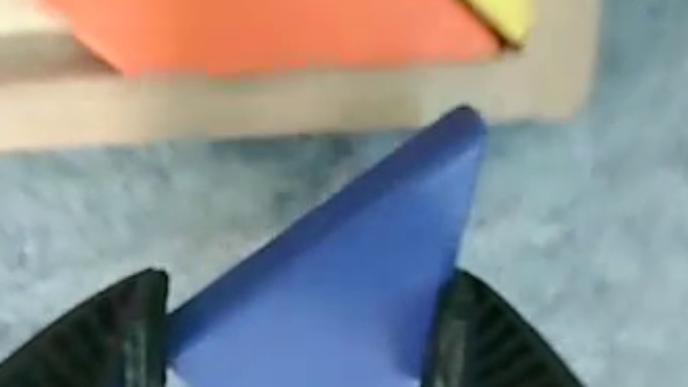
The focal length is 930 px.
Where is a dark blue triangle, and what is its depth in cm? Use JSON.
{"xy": [324, 334], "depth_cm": 11.5}
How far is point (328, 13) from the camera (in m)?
0.122
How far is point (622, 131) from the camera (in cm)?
14.4
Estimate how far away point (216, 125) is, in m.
0.127
